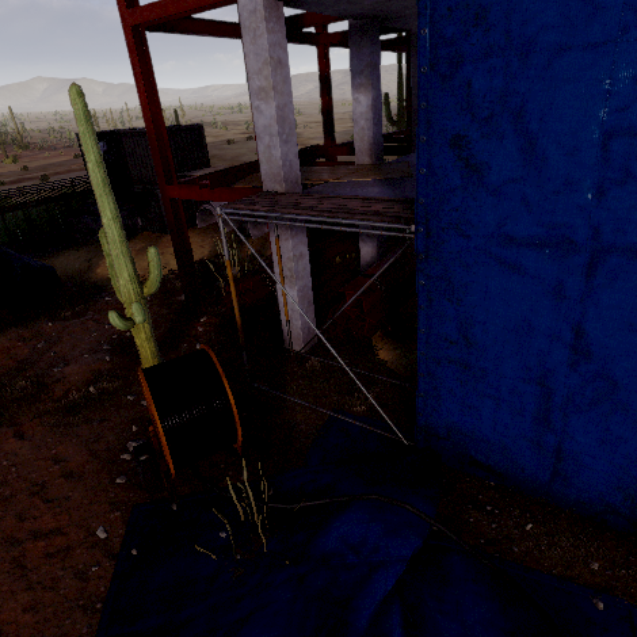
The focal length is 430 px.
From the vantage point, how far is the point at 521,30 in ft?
13.7

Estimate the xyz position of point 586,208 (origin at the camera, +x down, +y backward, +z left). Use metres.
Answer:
(-1.22, -4.55, -2.92)

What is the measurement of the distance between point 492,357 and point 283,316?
579 centimetres

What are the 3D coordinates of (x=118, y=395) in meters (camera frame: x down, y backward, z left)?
(1.67, -10.04, 4.47)

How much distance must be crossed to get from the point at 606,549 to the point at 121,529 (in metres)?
6.87

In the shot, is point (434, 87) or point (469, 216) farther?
point (469, 216)

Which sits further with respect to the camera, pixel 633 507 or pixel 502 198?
pixel 633 507

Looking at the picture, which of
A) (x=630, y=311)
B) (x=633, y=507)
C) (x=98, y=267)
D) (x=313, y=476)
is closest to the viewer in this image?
(x=630, y=311)

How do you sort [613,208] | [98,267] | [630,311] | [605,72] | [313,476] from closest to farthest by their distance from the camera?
[605,72], [613,208], [630,311], [313,476], [98,267]

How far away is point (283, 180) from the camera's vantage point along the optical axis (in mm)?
8970

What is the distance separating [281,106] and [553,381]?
6.94m

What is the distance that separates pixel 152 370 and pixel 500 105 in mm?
6027

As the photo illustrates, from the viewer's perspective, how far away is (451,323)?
6.13 m

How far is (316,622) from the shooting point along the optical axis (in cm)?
543

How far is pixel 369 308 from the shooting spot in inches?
421

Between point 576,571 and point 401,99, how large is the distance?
2886cm

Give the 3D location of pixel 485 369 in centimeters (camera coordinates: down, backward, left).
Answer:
(69, -615, -238)

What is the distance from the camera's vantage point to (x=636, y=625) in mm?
5048

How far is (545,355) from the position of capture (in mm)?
5557

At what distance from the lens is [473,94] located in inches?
184

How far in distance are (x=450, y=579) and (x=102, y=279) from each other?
51.1 ft

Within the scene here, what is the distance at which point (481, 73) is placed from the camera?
455 cm

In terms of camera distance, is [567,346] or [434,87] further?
[567,346]
